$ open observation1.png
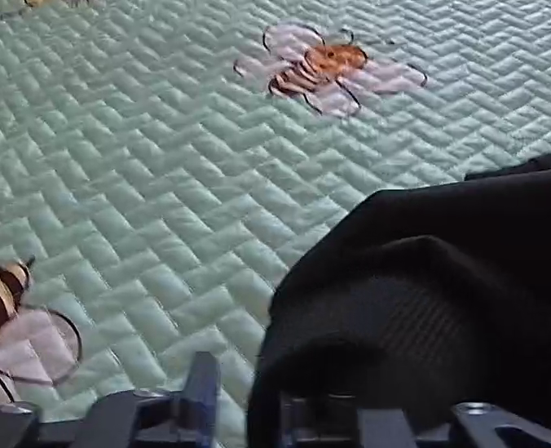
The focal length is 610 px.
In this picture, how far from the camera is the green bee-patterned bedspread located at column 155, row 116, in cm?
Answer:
40 cm.
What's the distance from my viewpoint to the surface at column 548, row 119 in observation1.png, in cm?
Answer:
36 cm.
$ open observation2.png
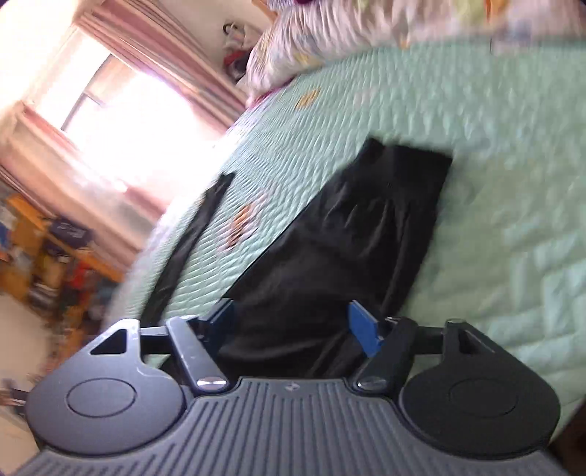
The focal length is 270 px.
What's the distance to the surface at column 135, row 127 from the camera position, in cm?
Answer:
208 cm.
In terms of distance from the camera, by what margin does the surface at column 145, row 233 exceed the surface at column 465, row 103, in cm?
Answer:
208 cm.
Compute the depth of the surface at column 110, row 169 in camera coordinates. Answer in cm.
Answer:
208 cm.
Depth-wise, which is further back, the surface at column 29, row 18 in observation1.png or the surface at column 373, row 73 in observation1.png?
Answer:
The surface at column 29, row 18 in observation1.png.
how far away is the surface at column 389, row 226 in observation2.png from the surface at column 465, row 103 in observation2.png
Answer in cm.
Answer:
14 cm.
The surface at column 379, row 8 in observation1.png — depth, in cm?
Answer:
49 cm.
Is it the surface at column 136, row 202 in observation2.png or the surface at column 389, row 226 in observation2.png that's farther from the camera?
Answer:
The surface at column 136, row 202 in observation2.png.
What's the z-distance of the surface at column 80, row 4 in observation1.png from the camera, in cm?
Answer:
55 cm.
